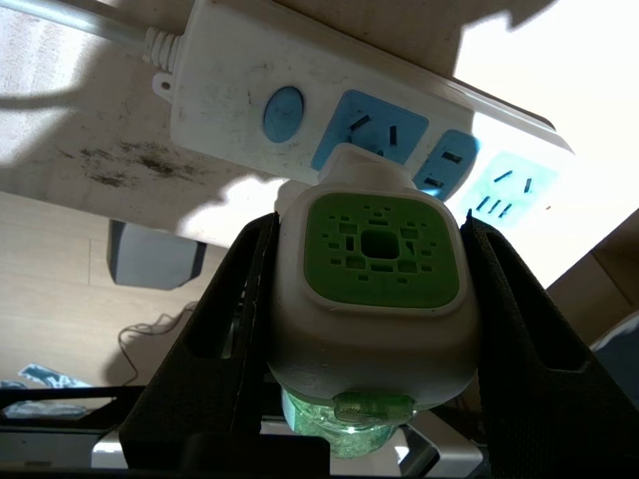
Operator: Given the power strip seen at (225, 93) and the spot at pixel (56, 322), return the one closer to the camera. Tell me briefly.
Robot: The nearer one is the power strip seen at (225, 93).
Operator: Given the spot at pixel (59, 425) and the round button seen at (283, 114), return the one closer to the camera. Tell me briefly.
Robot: The nearer one is the round button seen at (283, 114).
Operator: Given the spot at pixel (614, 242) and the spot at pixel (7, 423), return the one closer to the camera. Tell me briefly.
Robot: The nearer one is the spot at pixel (7, 423).
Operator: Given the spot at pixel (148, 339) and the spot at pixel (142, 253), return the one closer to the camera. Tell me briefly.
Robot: The nearer one is the spot at pixel (142, 253).
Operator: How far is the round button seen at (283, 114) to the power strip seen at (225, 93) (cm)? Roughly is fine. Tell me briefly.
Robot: It's about 2 centimeters.
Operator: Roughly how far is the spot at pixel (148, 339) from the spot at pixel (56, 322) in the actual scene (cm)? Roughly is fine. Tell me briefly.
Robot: Around 29 centimeters, point to point.
